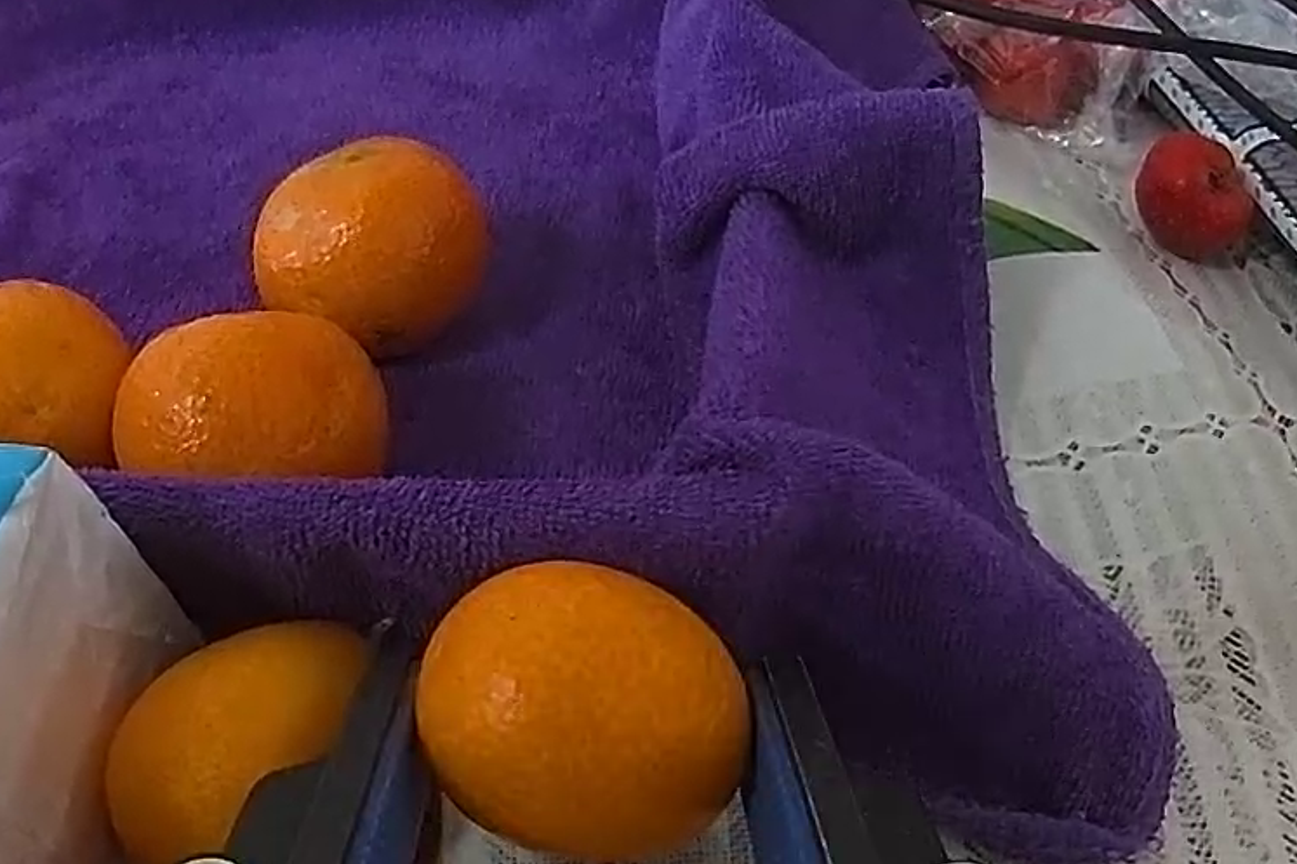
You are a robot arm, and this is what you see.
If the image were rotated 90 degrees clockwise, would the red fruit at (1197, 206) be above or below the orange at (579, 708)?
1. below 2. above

1

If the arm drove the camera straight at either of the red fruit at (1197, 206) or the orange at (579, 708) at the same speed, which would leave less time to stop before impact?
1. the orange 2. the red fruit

1

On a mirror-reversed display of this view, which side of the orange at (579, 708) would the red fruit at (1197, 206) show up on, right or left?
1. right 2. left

2

